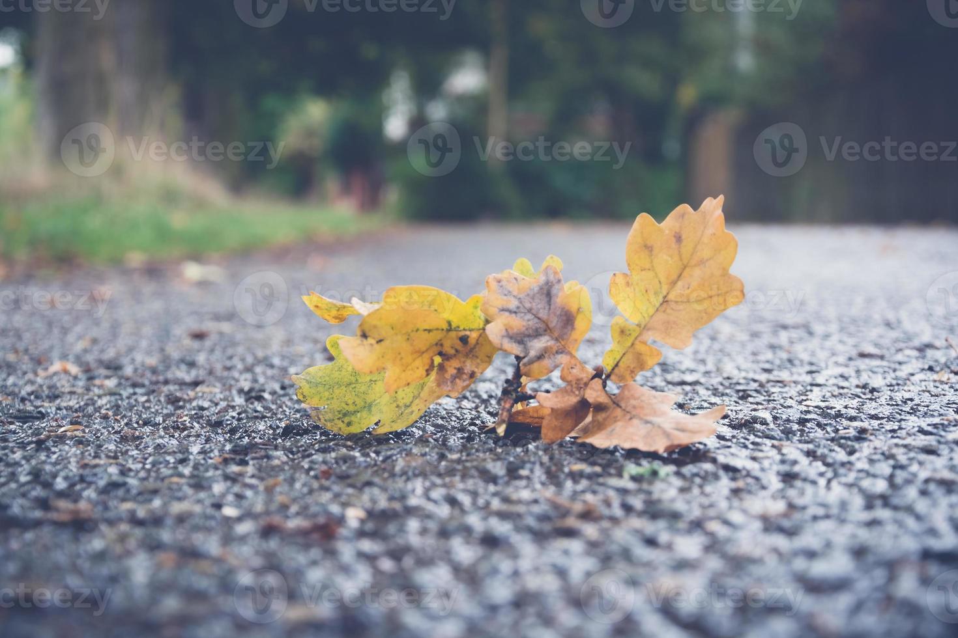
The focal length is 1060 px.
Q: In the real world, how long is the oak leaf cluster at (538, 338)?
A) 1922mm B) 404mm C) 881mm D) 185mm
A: D)
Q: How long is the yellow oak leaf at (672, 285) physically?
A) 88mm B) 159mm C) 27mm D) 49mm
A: A)
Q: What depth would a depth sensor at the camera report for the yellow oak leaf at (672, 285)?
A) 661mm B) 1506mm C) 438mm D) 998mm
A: C)
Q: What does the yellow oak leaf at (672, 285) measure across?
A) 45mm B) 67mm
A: A)
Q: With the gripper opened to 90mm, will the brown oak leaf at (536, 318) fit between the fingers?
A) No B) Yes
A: B)
